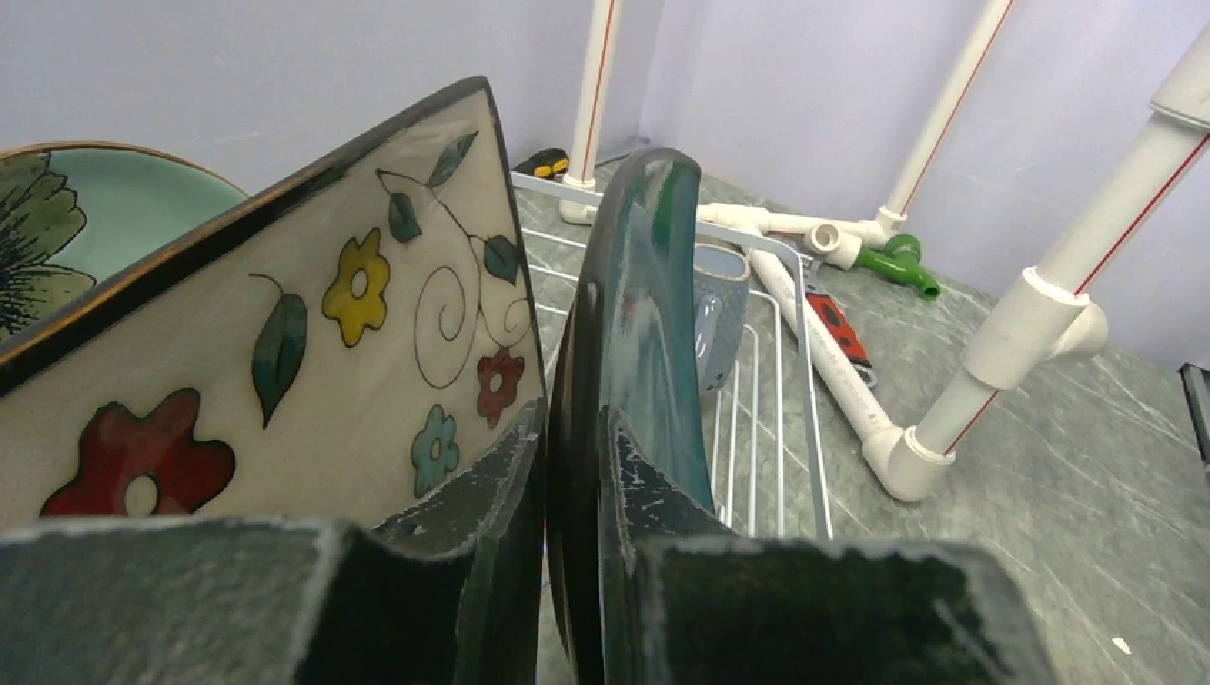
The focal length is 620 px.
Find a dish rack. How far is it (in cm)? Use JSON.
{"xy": [741, 417], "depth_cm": 45.9}
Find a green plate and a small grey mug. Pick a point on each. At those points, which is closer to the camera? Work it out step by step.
Green plate: at (103, 200), depth ≈ 22.6 cm
Small grey mug: at (719, 263), depth ≈ 39.6 cm
Depths: 22.6 < 39.6
Closer: green plate
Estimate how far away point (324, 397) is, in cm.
16.9
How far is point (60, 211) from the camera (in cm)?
21.2
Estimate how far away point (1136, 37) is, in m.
0.56
